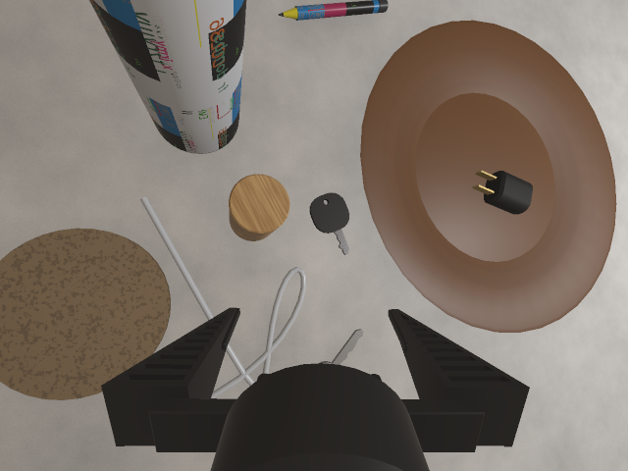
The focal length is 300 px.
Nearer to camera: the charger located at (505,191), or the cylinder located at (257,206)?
the cylinder

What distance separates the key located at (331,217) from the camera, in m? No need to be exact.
around 0.21 m

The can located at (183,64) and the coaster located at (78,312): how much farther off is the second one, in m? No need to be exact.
around 0.06 m

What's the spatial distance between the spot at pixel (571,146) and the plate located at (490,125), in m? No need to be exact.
around 0.09 m

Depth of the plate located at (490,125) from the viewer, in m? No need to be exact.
around 0.26 m

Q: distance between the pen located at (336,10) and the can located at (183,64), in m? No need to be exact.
around 0.18 m

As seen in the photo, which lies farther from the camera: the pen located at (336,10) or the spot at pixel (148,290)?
the pen located at (336,10)

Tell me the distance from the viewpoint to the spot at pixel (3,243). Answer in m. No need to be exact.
around 0.16 m

